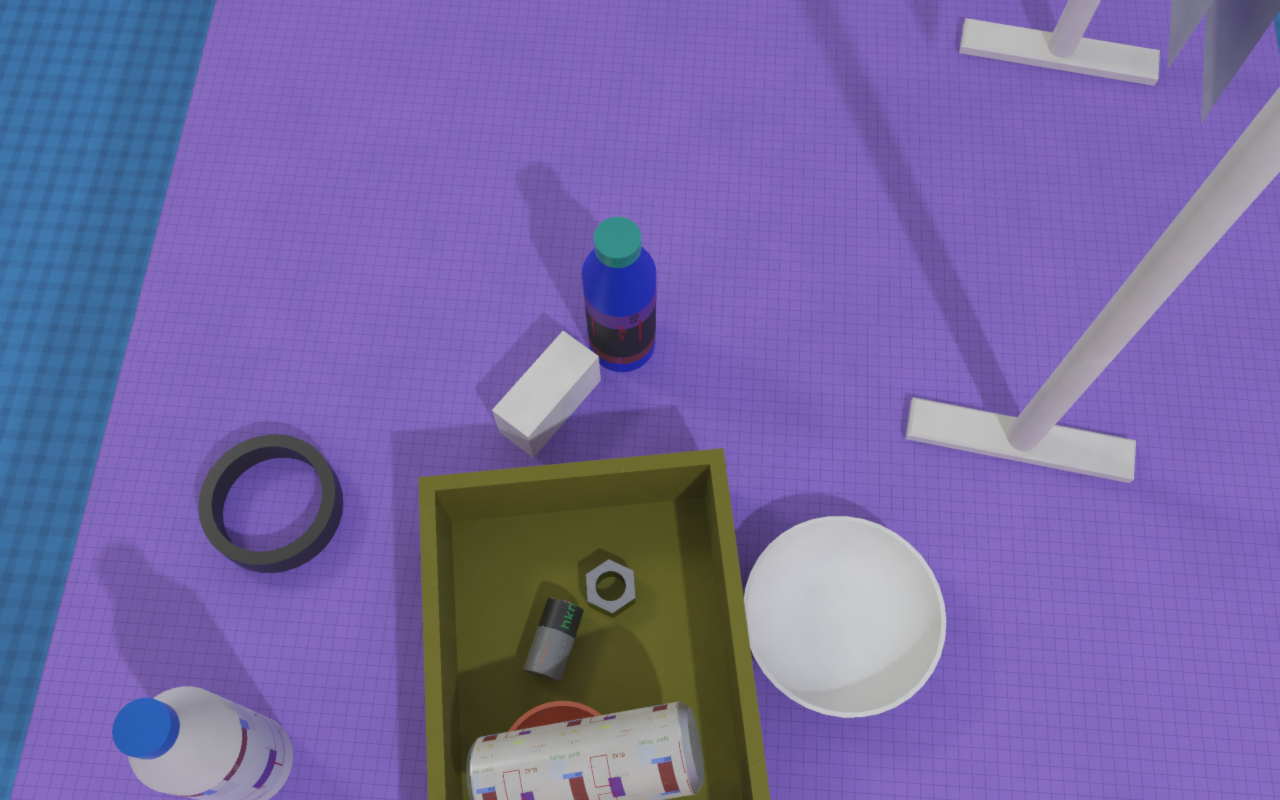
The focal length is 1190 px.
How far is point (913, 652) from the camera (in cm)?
78.5
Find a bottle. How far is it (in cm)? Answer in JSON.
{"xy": [203, 746], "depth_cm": 64.4}
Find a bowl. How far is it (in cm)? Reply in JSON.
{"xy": [844, 616], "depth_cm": 80.7}
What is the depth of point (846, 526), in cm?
80.3
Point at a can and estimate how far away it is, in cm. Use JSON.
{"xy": [592, 758], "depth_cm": 68.1}
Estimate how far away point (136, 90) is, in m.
2.007
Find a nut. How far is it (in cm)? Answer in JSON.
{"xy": [602, 574], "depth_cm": 80.6}
